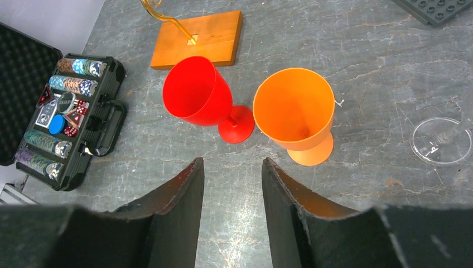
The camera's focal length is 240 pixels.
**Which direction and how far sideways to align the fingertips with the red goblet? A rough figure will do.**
Estimate: 0.06 m left.

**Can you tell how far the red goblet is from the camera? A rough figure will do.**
Maybe 0.37 m.

